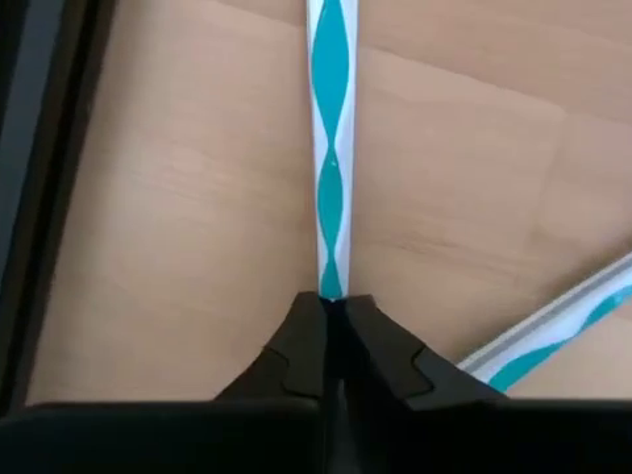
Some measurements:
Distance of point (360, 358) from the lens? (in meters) around 0.075 m
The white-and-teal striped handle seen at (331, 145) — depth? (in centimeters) around 9.3 cm
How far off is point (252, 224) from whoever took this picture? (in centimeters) around 9.7 cm
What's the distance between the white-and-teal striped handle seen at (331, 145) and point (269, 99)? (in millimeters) around 18 mm
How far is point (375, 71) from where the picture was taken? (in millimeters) around 97 mm
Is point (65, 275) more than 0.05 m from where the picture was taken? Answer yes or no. yes
